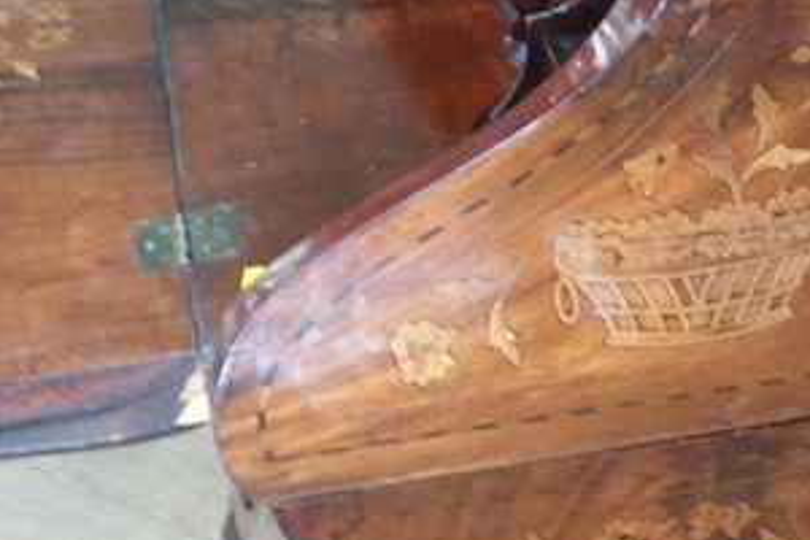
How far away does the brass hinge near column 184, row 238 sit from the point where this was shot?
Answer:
1.08 meters
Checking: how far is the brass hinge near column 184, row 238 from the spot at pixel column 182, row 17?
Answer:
0.26 meters
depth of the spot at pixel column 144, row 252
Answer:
1.07 meters
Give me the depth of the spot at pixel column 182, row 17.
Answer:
1.29 meters
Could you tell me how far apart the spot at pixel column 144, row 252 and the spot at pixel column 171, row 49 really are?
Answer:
0.23 meters
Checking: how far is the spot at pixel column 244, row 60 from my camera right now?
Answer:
1.25 meters
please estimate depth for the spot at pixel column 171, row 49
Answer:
1.26 meters
